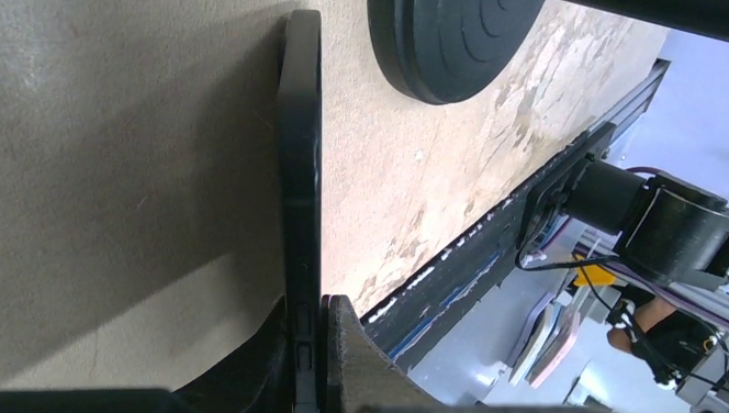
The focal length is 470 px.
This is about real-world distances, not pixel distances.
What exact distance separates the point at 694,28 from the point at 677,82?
0.621 meters

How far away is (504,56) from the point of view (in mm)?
200

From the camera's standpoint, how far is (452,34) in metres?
0.165

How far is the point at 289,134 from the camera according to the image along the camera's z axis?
8.3cm

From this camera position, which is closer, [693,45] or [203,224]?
[203,224]

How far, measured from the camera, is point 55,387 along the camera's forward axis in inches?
4.94

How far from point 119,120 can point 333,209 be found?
10.0 cm

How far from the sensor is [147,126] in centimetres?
11.2

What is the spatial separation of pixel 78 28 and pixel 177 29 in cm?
2.2

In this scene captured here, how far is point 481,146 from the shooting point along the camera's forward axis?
0.944ft

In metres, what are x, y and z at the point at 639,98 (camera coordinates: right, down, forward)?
(0.350, -0.137, 0.618)

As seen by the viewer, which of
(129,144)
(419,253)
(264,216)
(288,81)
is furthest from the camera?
(419,253)

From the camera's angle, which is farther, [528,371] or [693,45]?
[528,371]

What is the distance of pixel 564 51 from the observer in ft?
1.058

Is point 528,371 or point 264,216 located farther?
point 528,371

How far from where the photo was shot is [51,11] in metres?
0.086

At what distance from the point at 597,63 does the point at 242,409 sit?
424 millimetres

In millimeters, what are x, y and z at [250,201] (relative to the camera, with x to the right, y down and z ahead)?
(-37, -1, 153)

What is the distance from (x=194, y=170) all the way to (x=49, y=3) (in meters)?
0.053

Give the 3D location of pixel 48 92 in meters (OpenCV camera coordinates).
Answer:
(-0.063, -0.023, 0.092)

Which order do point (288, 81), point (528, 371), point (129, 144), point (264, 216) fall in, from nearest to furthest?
point (288, 81) < point (129, 144) < point (264, 216) < point (528, 371)

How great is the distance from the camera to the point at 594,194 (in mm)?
458

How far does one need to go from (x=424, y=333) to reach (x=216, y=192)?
0.254 meters
